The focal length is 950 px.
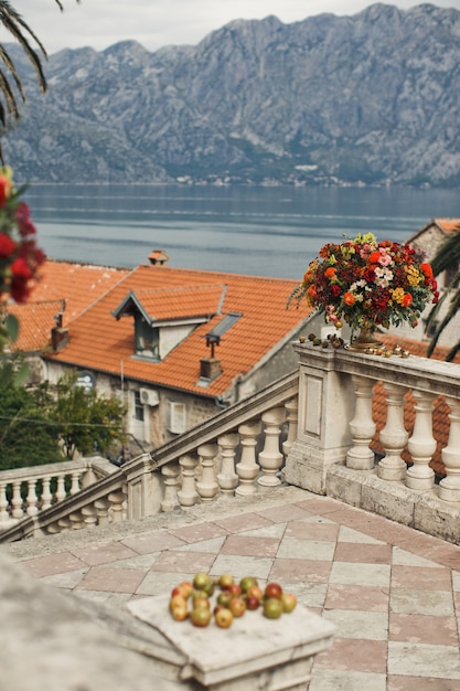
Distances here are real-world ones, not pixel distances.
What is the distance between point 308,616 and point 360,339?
170 inches

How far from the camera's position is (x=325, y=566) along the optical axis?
6316mm

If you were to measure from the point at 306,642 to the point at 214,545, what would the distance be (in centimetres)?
336

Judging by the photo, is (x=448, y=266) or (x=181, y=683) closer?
(x=181, y=683)

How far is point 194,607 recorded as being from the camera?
3.41 meters

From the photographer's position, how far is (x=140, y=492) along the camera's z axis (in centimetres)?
883

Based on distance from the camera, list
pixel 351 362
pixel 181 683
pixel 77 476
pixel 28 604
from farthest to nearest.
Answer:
pixel 77 476, pixel 351 362, pixel 181 683, pixel 28 604

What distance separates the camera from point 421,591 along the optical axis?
598 cm

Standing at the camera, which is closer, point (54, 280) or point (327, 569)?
point (327, 569)

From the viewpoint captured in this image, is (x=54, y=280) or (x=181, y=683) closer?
(x=181, y=683)

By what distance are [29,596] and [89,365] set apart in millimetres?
34788

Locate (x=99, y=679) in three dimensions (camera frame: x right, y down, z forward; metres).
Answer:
(-0.29, 0.73, 2.08)

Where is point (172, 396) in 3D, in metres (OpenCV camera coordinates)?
(-2.02, 1.80, 33.31)

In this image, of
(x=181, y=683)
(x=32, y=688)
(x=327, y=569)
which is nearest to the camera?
(x=32, y=688)

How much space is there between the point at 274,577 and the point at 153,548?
98cm

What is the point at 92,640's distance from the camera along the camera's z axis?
7.51 ft

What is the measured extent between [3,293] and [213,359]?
29.2 m

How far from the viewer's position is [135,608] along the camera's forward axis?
3447mm

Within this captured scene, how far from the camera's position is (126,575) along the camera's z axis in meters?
6.09

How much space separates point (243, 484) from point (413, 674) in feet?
11.6

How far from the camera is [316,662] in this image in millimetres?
5105

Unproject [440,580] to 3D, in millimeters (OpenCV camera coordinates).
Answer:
(1372, 1526, 6164)

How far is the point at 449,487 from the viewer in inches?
274
